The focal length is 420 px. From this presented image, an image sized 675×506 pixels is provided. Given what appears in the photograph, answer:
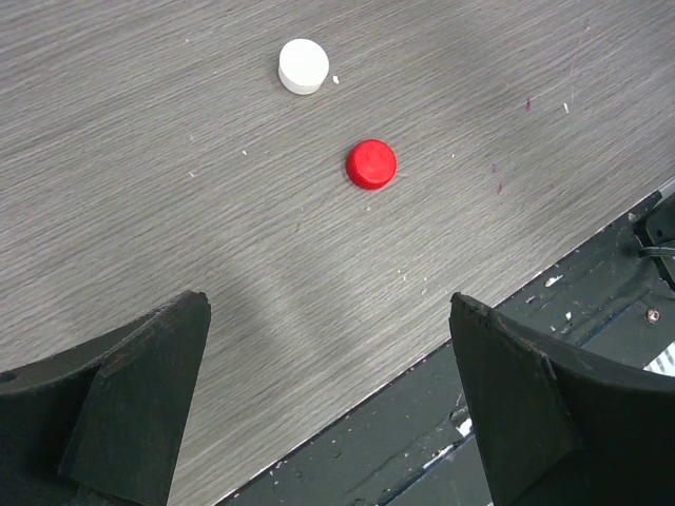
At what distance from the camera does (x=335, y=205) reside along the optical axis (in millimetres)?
267

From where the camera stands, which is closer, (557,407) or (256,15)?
(557,407)

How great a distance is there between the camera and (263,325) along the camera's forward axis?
0.817 feet

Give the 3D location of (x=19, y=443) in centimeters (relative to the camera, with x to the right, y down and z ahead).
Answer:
(-4.9, 2.9, 6.2)

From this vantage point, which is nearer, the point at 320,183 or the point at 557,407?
the point at 557,407

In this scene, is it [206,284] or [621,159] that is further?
[621,159]

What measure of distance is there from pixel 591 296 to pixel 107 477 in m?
0.328

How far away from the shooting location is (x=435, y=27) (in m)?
0.299

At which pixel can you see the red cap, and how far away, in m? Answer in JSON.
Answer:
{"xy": [371, 162], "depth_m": 0.264}

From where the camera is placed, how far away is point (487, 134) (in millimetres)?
301

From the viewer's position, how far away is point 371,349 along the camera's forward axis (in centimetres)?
26.4

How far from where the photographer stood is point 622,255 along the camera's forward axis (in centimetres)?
32.1

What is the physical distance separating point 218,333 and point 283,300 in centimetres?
4.2

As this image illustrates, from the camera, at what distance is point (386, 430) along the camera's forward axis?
0.261m

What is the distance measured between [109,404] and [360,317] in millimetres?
190

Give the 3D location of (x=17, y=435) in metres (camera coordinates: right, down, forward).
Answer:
(-0.048, 0.027, 0.062)

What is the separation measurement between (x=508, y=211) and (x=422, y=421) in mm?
159

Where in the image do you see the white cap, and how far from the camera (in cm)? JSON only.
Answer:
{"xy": [304, 65], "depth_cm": 25.8}

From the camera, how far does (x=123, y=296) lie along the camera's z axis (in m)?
0.232
